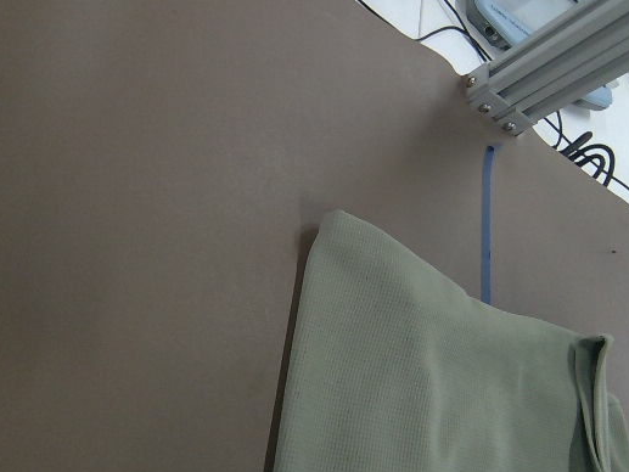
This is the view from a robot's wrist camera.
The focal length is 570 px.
**Between the aluminium frame post at pixel (566, 49) and the shirt at pixel (443, 402), which is further from where the shot was taken?**
aluminium frame post

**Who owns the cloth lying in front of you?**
Can't tell from the photo.

**Could you estimate how far the point at (420, 61) is from the camera? (Unit: millimetres) Leave out the unit.**
474

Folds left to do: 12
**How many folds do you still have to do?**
I still have 12 folds to do.

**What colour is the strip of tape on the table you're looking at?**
The strip of tape is blue.

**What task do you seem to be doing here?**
It looks like I'm handling a piece of cloth on a table, perhaps to fold or flatten it.

**Quick one: depth of the point at (458, 212)? (Unit: millimetres) Leave out the unit.**
436

